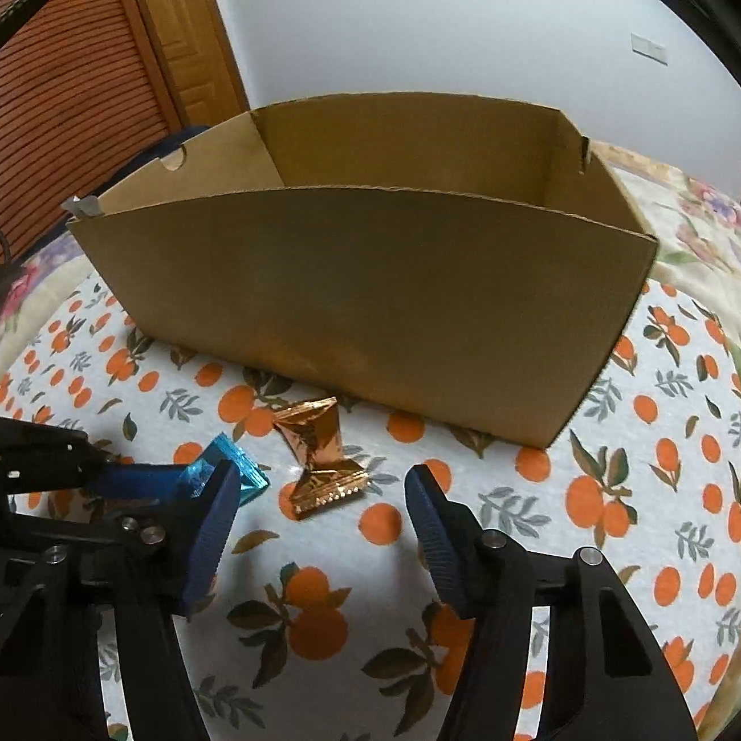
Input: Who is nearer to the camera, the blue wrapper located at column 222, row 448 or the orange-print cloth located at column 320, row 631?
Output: The orange-print cloth.
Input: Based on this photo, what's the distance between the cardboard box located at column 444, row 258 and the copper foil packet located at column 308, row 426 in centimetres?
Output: 11.3 centimetres.
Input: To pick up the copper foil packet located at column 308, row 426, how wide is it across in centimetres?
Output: 2.9 centimetres.
